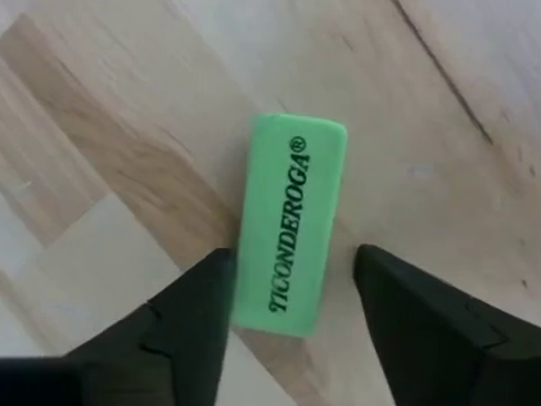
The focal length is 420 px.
How far off is pixel 382,359 from whoever took this picture, in m?

approximately 0.10 meters

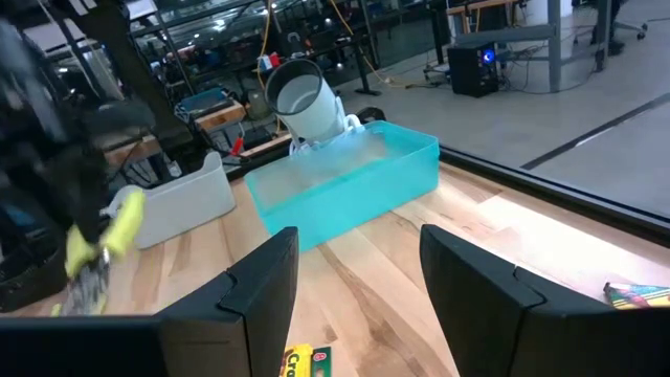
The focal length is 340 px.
How far off is pixel 374,221 from whoever took this picture, in m?

approximately 0.45 meters

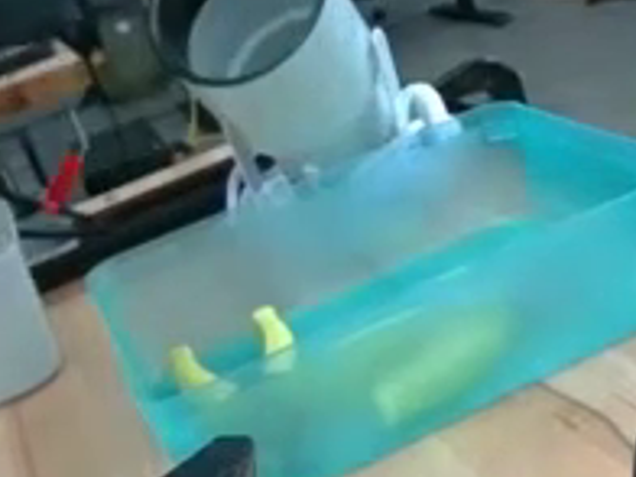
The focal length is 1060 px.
How far off is pixel 601,11 from whoever took this picture, in m?

approximately 4.35 meters

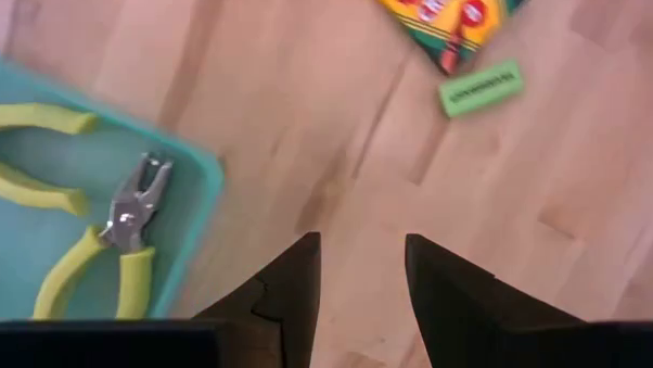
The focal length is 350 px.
How far off is pixel 41,33 from whoever took this picture, in m?

approximately 0.22 meters

